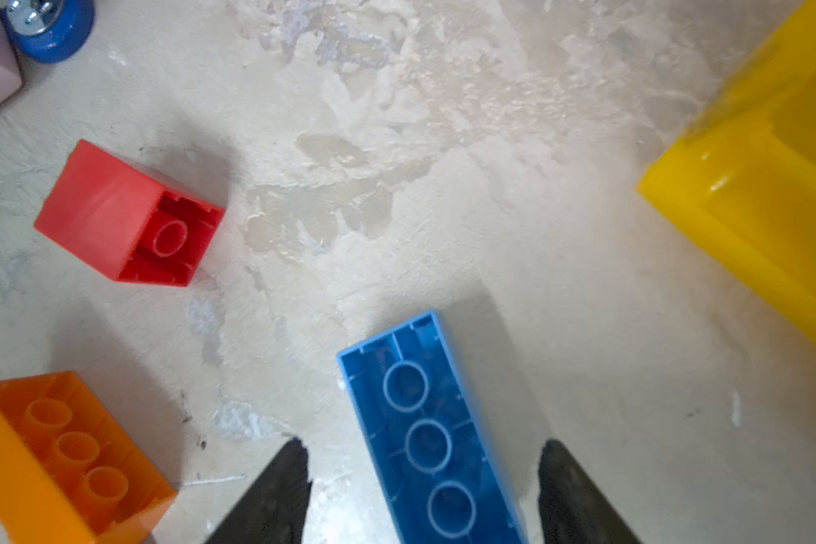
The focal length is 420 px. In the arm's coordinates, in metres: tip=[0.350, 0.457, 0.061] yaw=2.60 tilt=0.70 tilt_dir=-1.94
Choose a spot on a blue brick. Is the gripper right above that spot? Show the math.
Blue brick: at (431, 448)
Going straight down, the gripper lands at: (439, 446)
Offset right in the picture: about -0.002 m
Offset up in the picture: about 0.000 m
Picture right, in the arm's axes = (cos(yaw), sin(yaw)) = (cos(2.60), sin(2.60)) = (-0.857, 0.516)
Picture up, in the arm's axes = (-sin(yaw), cos(yaw)) = (-0.516, -0.857)
Move = offset right * picture right + offset up * picture up = -0.002 * (-0.857, 0.516) + 0.000 * (-0.516, -0.857) = (0.002, -0.001) m
Goal = tip + move = (0.350, 0.457) + (0.002, -0.001) = (0.352, 0.456) m
Distance to move = sqrt(0.002^2 + (-0.001)^2) = 0.002 m
Lined up (within 0.02 m)? 0.002 < 0.02, so yes
